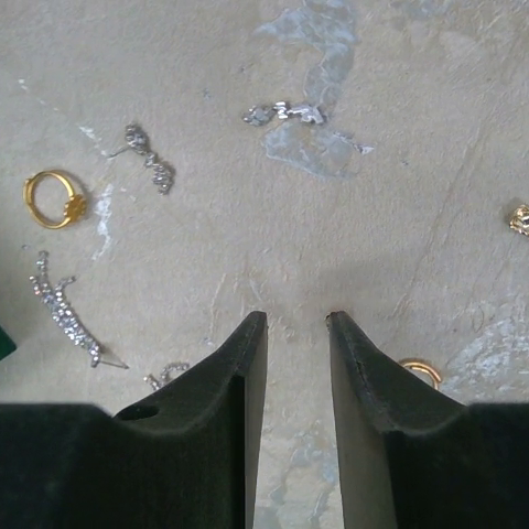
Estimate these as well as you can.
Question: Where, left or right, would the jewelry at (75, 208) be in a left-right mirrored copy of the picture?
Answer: Right.

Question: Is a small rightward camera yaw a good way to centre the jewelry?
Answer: No.

